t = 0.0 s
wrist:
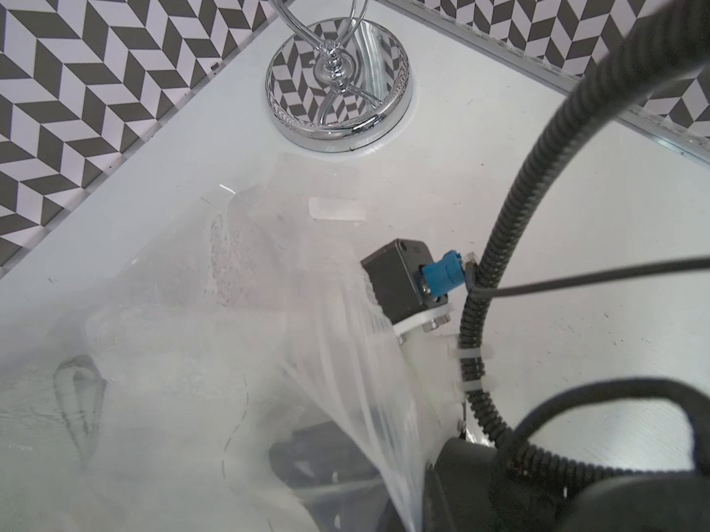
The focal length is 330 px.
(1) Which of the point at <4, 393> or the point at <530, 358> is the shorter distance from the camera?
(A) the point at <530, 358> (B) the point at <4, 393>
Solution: A
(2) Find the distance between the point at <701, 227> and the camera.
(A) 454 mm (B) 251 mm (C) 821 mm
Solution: B
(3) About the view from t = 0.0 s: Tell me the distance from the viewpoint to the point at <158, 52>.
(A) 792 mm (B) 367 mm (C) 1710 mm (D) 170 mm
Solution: B
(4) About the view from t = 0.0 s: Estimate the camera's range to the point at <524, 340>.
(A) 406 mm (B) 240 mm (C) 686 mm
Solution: B
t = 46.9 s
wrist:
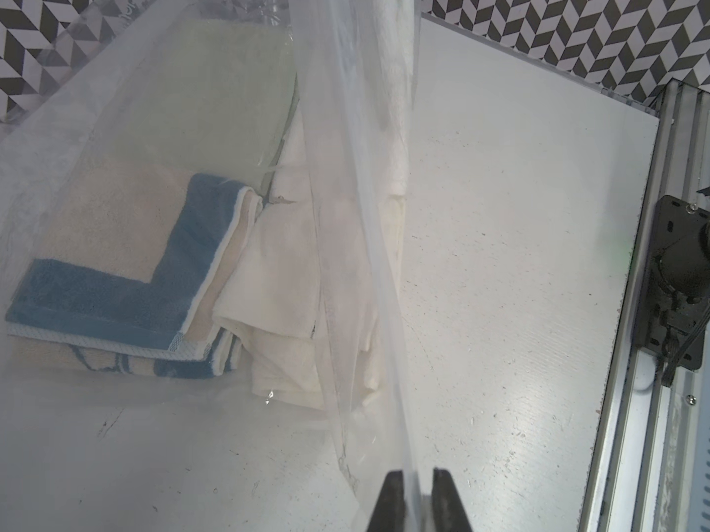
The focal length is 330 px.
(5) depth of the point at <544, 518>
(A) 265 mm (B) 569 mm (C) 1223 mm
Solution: A
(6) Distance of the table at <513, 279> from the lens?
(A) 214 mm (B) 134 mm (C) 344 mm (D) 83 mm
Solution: C
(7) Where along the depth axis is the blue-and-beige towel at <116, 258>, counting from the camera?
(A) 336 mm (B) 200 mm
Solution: A
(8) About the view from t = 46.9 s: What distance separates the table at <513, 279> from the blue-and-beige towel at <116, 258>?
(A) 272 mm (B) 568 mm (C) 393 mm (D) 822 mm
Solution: C
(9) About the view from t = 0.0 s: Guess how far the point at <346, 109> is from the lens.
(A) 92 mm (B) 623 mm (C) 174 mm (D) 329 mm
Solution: D
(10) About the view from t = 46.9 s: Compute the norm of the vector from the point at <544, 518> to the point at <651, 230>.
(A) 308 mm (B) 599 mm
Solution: A
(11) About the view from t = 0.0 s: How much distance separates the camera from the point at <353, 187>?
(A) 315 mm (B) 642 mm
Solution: A
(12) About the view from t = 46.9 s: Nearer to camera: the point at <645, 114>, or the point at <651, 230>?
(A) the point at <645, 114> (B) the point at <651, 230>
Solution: B
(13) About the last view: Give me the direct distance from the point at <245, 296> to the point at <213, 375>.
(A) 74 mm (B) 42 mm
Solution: A
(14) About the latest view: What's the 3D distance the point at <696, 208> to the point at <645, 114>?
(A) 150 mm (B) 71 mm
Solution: A
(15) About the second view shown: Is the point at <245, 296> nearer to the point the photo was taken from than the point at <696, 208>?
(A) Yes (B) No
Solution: A
